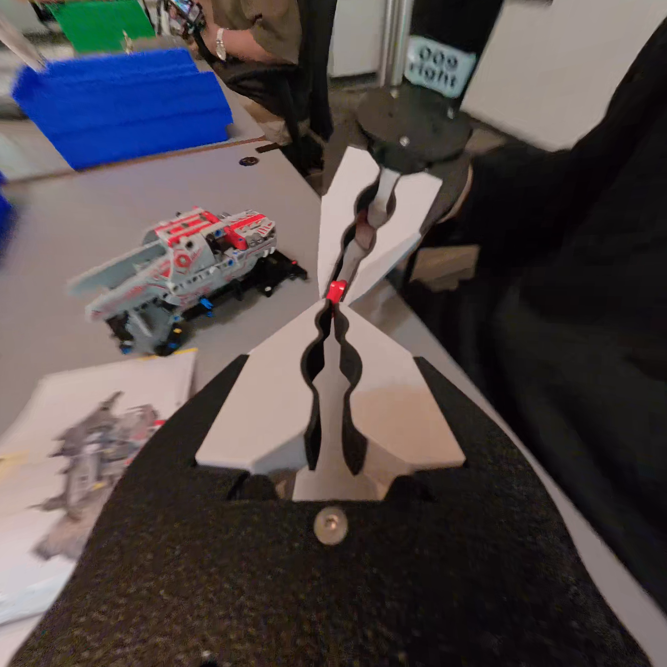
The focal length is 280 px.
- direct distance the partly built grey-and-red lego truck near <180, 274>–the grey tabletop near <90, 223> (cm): 29.5
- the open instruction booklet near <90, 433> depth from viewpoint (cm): 20.0
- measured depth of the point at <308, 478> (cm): 19.9
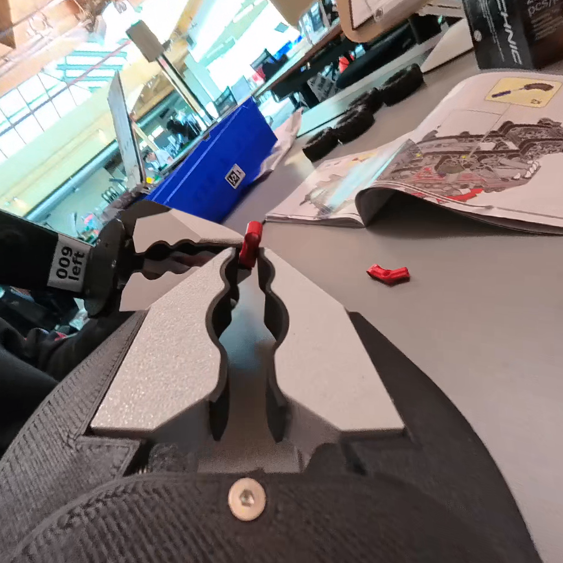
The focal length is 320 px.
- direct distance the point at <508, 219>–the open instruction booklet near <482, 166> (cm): 4.5
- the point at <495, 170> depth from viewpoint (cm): 21.5
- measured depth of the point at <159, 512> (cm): 4.6
